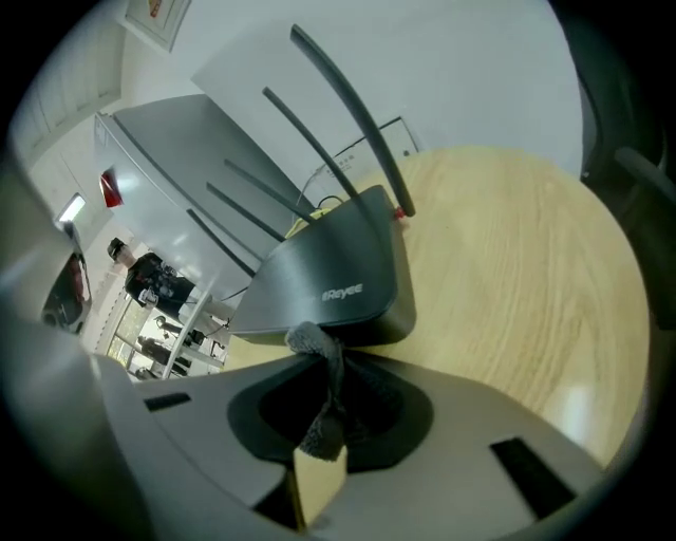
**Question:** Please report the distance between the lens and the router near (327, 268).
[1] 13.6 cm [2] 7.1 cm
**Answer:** 1

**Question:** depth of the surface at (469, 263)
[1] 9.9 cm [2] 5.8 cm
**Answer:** 1

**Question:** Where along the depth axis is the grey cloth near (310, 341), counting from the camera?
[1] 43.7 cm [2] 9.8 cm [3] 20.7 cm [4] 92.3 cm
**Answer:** 2

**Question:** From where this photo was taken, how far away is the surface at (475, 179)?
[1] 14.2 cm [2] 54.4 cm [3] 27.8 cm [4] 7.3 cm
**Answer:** 1

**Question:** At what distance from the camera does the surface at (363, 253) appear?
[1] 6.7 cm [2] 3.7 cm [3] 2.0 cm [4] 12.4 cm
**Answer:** 4

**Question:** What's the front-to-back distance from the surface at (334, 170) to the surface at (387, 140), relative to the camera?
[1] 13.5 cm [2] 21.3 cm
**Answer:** 1

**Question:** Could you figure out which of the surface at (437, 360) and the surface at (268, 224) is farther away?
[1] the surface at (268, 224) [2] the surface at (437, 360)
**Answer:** 1

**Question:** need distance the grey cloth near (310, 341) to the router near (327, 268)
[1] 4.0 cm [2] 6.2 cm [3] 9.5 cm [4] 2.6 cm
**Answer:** 2

